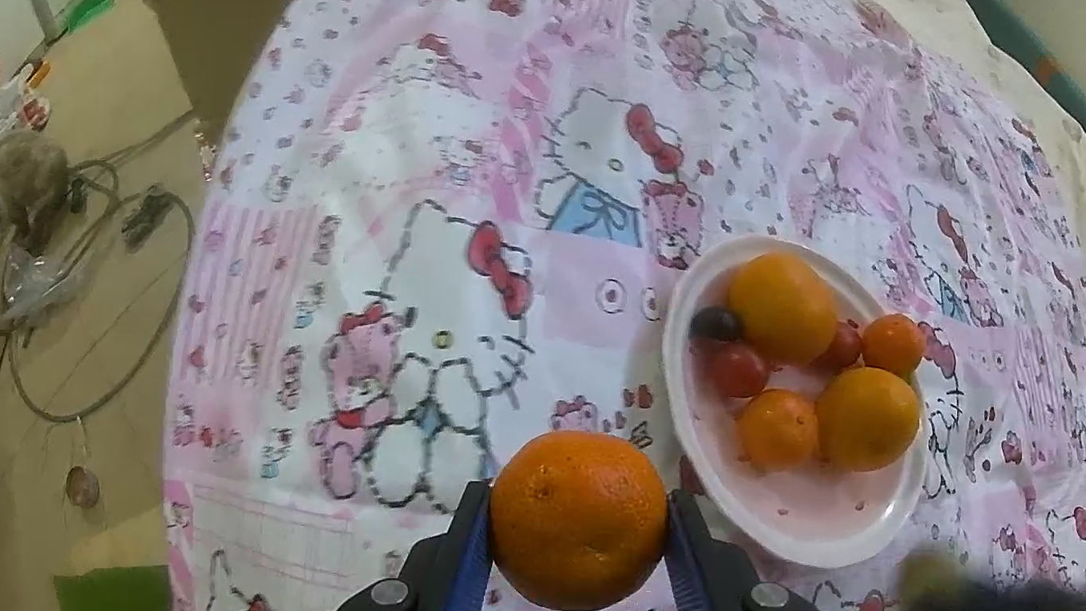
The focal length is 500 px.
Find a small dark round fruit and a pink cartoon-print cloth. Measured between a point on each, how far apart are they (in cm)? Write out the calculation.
Small dark round fruit: pixel (715, 322), depth ≈ 25.1 cm
Pink cartoon-print cloth: pixel (550, 80), depth ≈ 29.4 cm
Difference in the image plane ≈ 19.6 cm
Depth difference = 29.4 - 25.1 = 4.3 cm
Straight-line distance = √(difference in the image plane² + depth difference²) = √(19.6² + 4.3²) = 20.1 cm
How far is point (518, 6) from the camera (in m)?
0.297
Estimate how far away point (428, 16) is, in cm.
26.6
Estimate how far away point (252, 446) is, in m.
0.190
